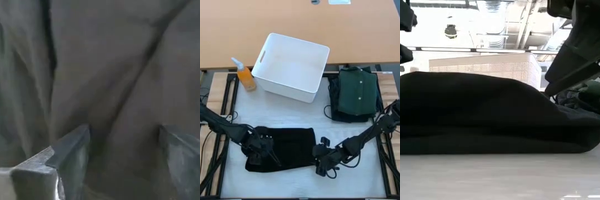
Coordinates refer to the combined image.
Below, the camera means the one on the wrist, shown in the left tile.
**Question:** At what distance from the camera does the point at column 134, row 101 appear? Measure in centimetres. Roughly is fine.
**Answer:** 11 cm

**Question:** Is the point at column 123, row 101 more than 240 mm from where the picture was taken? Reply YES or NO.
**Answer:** NO

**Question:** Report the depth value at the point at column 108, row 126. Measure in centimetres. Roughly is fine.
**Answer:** 11 cm

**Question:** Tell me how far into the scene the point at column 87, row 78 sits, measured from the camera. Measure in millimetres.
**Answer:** 106 mm

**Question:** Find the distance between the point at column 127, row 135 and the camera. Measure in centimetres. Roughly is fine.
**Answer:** 11 cm

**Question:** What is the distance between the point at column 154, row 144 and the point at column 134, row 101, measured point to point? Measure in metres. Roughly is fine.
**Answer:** 0.03 m

